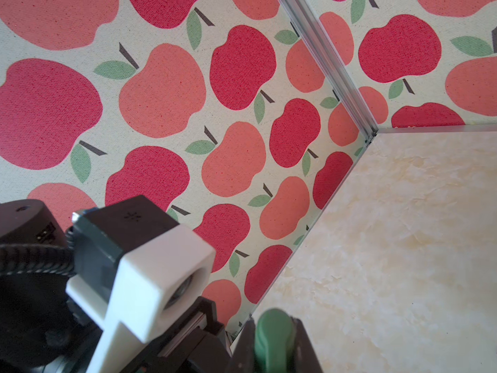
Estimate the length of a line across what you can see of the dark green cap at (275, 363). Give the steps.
Real size ≈ 1.1 cm
Opposite edges: (254, 362), (290, 364)
Size in pixels = √((290 - 254)² + (364 - 362)²) = 36 px
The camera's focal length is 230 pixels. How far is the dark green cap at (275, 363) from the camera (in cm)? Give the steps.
Distance = focal length × real size / size in pixels = 230 × 1.1 / 36 = 7.0 cm
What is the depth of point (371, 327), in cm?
41.1
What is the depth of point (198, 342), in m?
0.134
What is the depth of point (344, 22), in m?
0.544
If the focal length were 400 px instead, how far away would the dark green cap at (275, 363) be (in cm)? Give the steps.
Distance = focal length × real size / size in pixels = 400 × 1.1 / 36 = 12.2 cm
